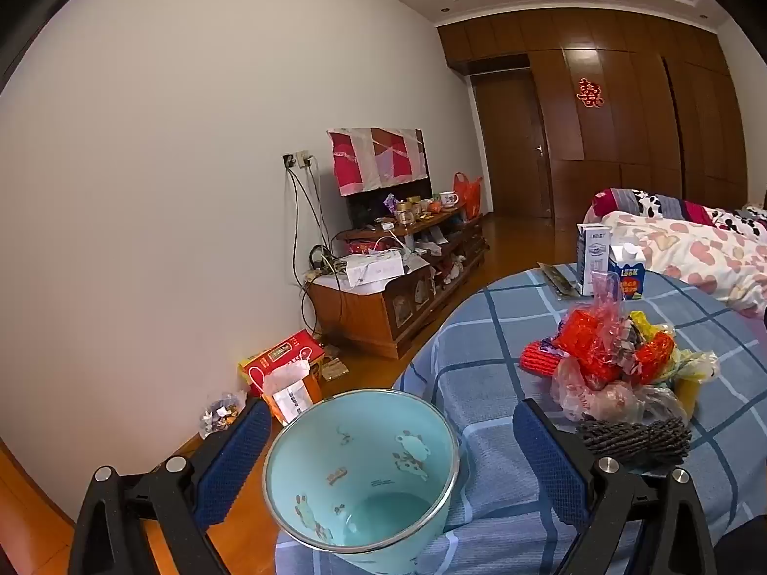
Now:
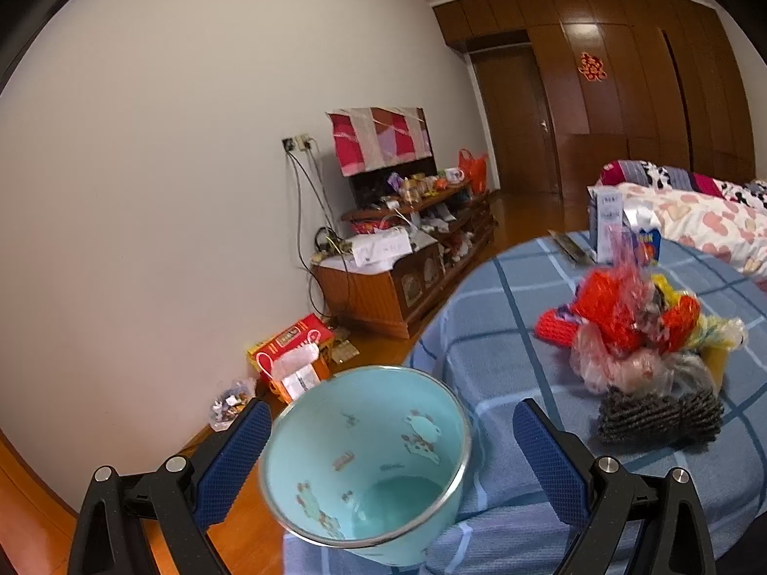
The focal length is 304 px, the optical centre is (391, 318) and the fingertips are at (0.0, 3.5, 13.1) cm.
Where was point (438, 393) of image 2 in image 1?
[429, 416]
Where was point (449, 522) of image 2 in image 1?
[437, 533]
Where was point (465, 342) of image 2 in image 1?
[454, 370]
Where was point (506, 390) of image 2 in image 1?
[490, 415]
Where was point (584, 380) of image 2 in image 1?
[563, 408]
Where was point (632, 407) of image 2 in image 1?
[603, 434]
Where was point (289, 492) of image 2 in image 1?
[289, 503]
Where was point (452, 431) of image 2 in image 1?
[441, 450]
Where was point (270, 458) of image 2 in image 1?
[272, 467]
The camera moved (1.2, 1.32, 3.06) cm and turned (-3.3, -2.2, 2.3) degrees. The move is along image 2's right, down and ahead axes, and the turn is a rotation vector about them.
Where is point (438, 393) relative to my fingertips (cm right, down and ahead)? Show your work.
Same point in image 1: (429, 416)
Lens distortion: small
With the camera's turn undone = (429, 416) rotated by (3.3, 2.2, -2.3) degrees = (444, 396)
Disparity in x = 444 − 438 = 6 px, too small to triangulate
Estimated depth ≈ 32.9 cm
Right of the camera ≈ 5.2 cm
Down from the camera ≈ 8.5 cm
From the fingertips = (right, down, depth) − fingertips = (5.2, 8.5, 32.9) − (0.0, 3.5, 13.1) = (5.2, 5.0, 19.8) cm
Would the fingertips close on that exact spot? no
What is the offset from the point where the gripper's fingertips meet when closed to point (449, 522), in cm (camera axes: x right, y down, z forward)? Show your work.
Same point in image 1: (437, 533)
Lens distortion: too large to triangulate
Estimated depth ≈ 24.2 cm
Right of the camera ≈ 5.6 cm
Down from the camera ≈ 19.9 cm
From the fingertips = (right, down, depth) − fingertips = (5.6, 19.9, 24.2) − (0.0, 3.5, 13.1) = (5.6, 16.4, 11.1) cm
Would the fingertips close on that exact spot? no
